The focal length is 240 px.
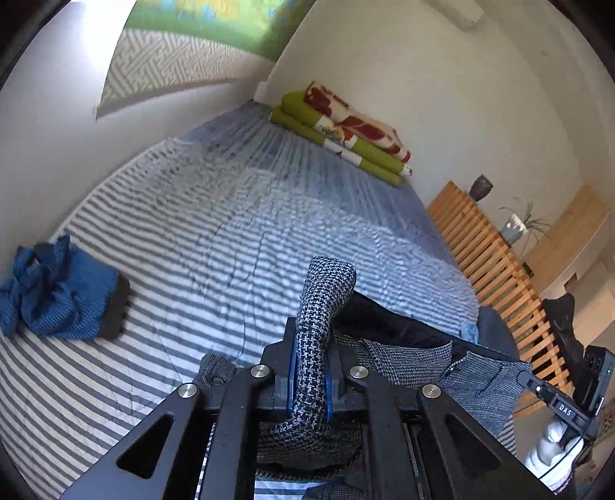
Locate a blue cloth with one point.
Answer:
(54, 292)

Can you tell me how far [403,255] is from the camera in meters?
0.73

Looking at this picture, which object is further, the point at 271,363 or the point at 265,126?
the point at 265,126

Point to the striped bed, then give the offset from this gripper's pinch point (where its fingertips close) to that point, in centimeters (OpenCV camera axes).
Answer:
(192, 239), offset (-21.1, -7.6, 26.7)

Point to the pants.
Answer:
(325, 308)

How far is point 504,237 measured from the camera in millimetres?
887

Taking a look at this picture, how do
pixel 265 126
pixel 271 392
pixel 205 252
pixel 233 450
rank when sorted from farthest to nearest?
pixel 265 126
pixel 205 252
pixel 271 392
pixel 233 450

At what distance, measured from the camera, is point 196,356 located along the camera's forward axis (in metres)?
0.28

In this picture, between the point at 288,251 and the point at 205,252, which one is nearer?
the point at 205,252

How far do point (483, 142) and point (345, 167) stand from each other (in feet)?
4.58

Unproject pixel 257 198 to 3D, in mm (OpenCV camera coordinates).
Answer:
(-126, -157, 570)

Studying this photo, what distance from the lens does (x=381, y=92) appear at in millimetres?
1272

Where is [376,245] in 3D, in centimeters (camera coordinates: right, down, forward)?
(20.7, -4.8, 68.9)

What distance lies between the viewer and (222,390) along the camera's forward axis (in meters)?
0.07

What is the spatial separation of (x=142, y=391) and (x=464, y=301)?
0.97 meters

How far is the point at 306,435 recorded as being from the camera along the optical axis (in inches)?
2.58

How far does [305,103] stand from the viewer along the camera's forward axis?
3.397ft

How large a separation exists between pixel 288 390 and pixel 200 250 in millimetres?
374

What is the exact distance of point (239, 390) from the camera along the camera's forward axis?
0.07 m

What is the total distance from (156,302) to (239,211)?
28.5cm
